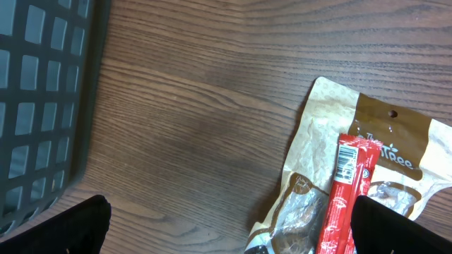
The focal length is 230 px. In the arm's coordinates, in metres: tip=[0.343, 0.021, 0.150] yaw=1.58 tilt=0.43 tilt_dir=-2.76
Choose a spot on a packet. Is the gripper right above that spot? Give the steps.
Packet: pixel (413, 170)
Spot straight below the gripper: (249, 150)
Offset right in the picture ~ 0.150 m
Offset up in the picture ~ -0.009 m
Picture right, in the arm's axes = (cos(yaw), sin(yaw)) = (cos(1.58), sin(1.58)) = (-0.009, 1.000)
Picture up, in the arm's axes = (-sin(yaw), cos(yaw)) = (-1.000, -0.009)
Move = offset right * picture right + offset up * picture up = 0.150 * (-0.009, 1.000) + (-0.009) * (-1.000, -0.009) = (0.008, 0.150) m
Goal = tip + move = (0.343, 0.021) + (0.008, 0.150) = (0.351, 0.171) m
Distance to move = sqrt(0.008**2 + 0.150**2) = 0.150 m
Lined up (within 0.02 m)? 0.150 >= 0.02, so no
